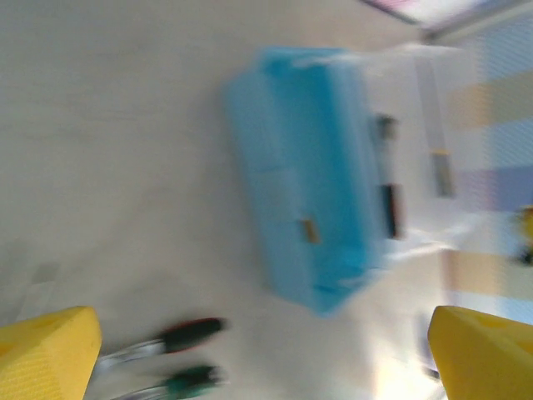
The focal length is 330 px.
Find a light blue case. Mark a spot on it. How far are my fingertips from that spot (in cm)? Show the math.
Where the fingertips would meet: at (264, 324), depth ≈ 9.3 cm
Light blue case: at (302, 120), depth ≈ 41.3 cm
Ahead = object depth - fingertip depth = 41.3 - 9.3 = 32.0 cm
Right of the fingertips ≈ 5.1 cm
Down from the fingertips ≈ -13.7 cm
Distance = √(ahead² + right² + down²) = √(32.0² + 5.1² + (-13.7)²) = 35.2 cm
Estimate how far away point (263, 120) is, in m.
0.288
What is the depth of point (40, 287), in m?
0.237
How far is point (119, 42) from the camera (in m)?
0.278
